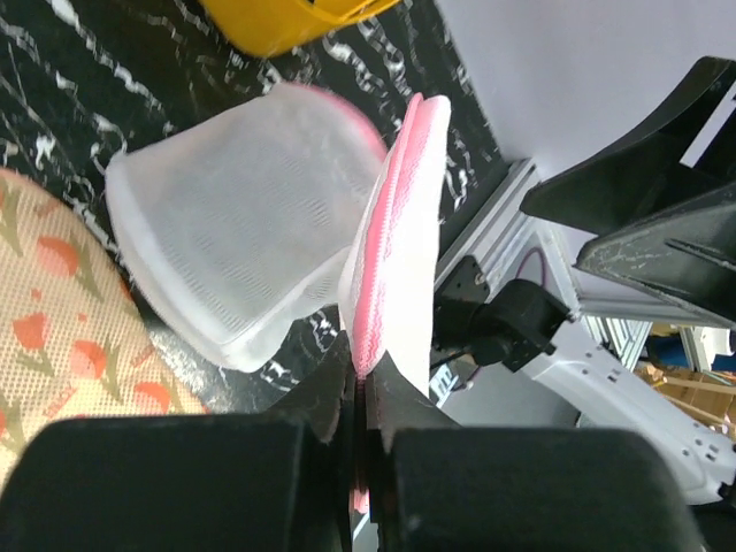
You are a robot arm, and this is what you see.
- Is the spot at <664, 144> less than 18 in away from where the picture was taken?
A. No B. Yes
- B.
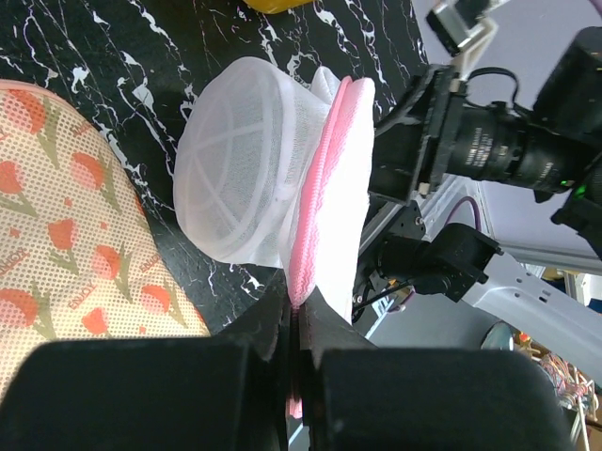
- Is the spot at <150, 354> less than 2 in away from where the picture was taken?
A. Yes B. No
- A.
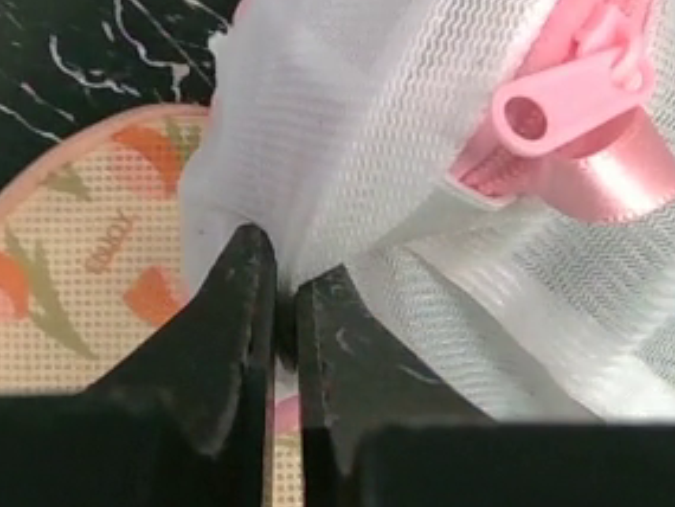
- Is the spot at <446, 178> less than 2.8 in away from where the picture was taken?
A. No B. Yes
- A.
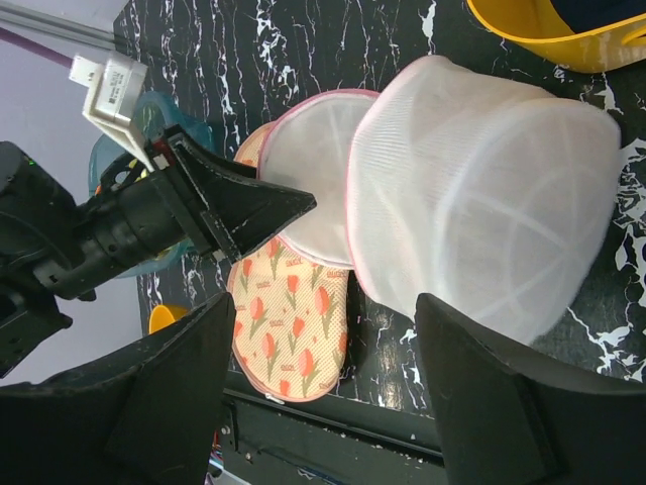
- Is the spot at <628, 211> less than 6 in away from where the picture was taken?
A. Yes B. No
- B.
